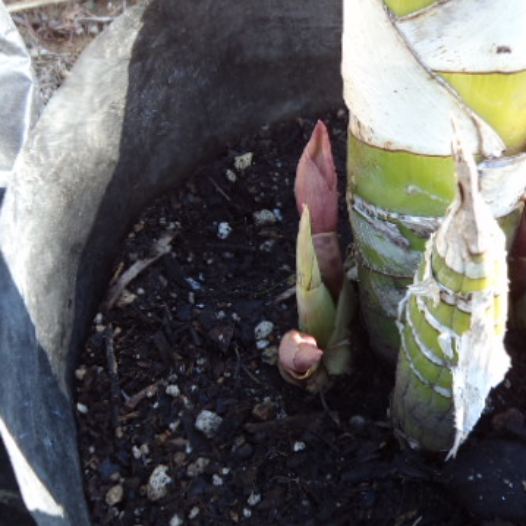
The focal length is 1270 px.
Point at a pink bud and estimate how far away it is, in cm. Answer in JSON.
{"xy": [318, 182], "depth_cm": 56.7}
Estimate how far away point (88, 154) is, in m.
0.607
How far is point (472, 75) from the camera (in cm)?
47.7
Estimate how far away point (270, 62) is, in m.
0.700
